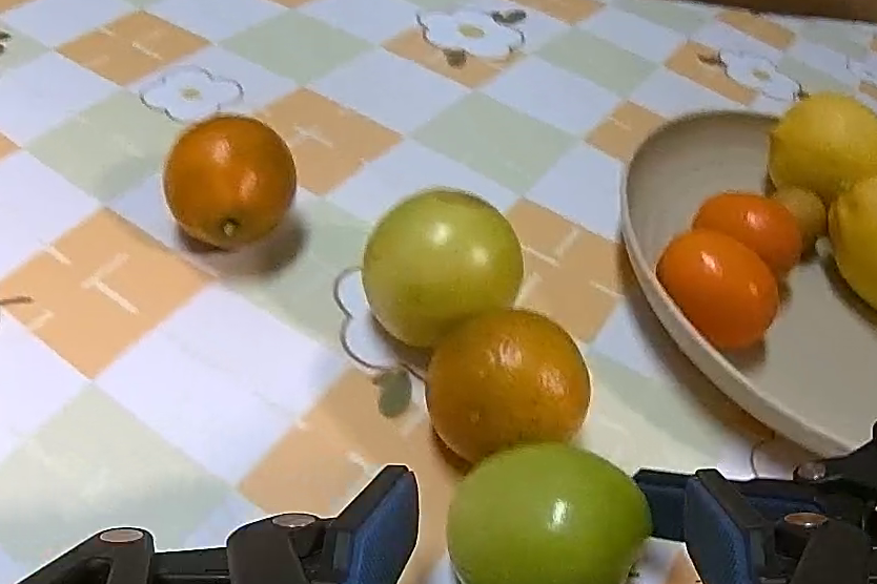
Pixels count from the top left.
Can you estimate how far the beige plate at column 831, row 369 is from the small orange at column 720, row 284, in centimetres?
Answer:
6.7 centimetres or so.
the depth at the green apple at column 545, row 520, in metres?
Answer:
It's about 0.163 metres away.
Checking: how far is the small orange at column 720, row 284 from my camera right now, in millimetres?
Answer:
It's 248 millimetres away.
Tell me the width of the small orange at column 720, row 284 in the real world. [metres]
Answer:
0.043 metres, roughly.
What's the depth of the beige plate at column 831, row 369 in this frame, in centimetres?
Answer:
Estimated at 27.9 centimetres.
